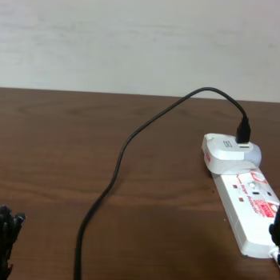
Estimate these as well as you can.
lateral correction for the strip located at (x=248, y=201):
right
jaw tips to the strip located at (x=248, y=201) forward along the gripper's axis:
17.5 cm
